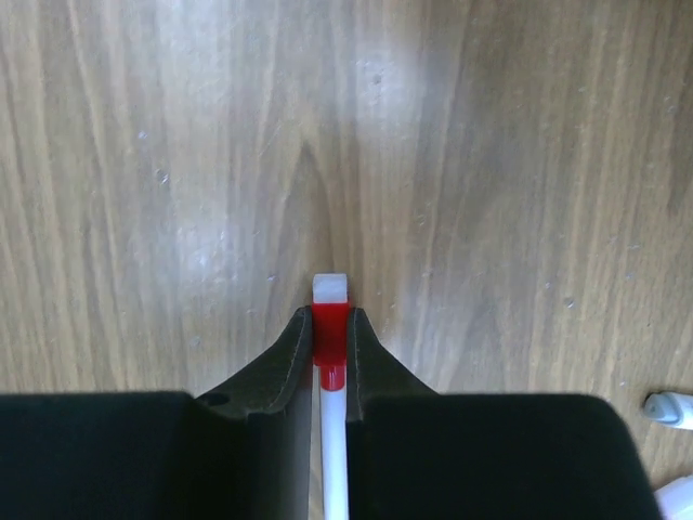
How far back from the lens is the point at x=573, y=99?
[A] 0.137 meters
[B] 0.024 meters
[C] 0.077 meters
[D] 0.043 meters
[A] 0.137 meters
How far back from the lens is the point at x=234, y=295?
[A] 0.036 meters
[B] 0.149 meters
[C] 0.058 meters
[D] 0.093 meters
[B] 0.149 meters
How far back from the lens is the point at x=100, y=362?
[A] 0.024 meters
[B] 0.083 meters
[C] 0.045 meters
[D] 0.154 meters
[D] 0.154 meters
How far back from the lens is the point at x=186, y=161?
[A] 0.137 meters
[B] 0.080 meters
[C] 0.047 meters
[A] 0.137 meters
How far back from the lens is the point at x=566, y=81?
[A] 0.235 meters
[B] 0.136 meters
[B] 0.136 meters
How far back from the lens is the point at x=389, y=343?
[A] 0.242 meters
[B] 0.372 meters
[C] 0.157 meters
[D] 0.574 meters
[C] 0.157 meters
